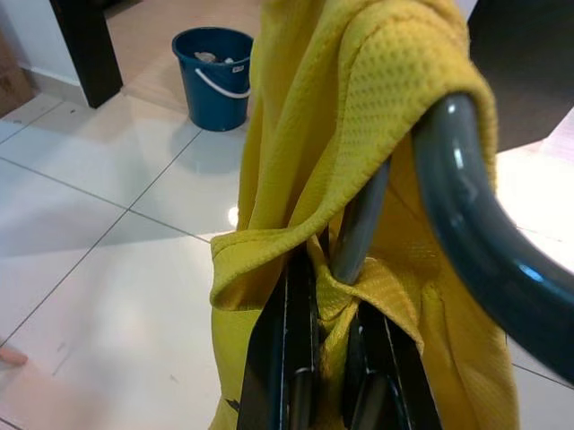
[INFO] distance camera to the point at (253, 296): 9.6 cm.
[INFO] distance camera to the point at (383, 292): 7.5 cm.
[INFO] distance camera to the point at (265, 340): 6.8 cm.
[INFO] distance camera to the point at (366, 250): 7.0 cm.
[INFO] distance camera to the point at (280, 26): 8.6 cm.
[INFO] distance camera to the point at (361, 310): 7.1 cm.
